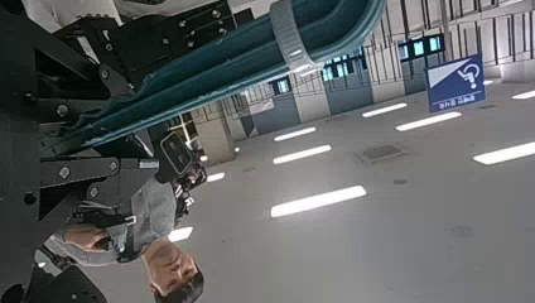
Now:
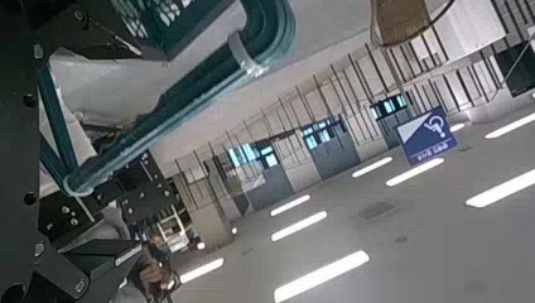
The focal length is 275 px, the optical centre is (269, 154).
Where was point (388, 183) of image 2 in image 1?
[397, 128]
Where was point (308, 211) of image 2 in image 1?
[312, 142]
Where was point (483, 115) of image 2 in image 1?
[518, 74]
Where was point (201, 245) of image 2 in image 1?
[204, 158]
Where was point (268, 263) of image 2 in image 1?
[267, 183]
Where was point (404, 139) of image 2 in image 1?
[432, 83]
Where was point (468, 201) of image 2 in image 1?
[476, 157]
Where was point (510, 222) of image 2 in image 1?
[512, 182]
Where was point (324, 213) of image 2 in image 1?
[329, 147]
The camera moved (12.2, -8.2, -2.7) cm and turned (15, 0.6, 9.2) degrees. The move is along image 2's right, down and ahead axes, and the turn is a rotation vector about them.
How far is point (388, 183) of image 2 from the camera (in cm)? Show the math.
In image 1: (397, 128)
Lens distortion: small
With the camera's turn undone = (397, 128) rotated by (-15, -0.6, -9.2) degrees = (394, 180)
Parallax in x = 394 - 388 = 6 px, too small to triangulate
Depth: about 546.7 cm
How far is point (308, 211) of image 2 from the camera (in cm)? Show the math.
In image 1: (312, 142)
Lens distortion: small
With the camera's turn undone = (312, 142) rotated by (-15, -0.6, -9.2) degrees = (313, 208)
Parallax in x = 313 - 308 = 5 px, too small to triangulate
Depth: about 632.2 cm
